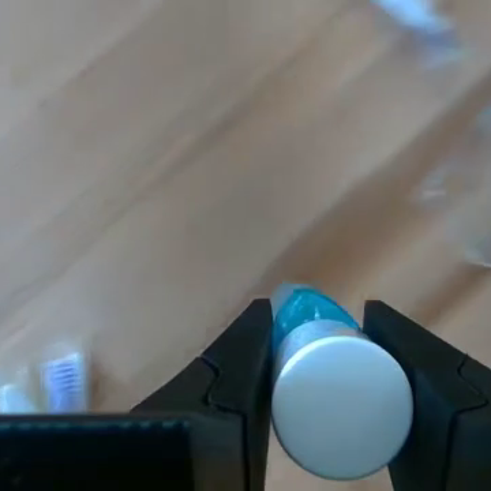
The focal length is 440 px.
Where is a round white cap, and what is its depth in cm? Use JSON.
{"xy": [343, 407], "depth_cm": 6.8}
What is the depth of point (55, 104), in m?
0.22
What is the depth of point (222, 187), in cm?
23.2
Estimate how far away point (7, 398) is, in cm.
22.5
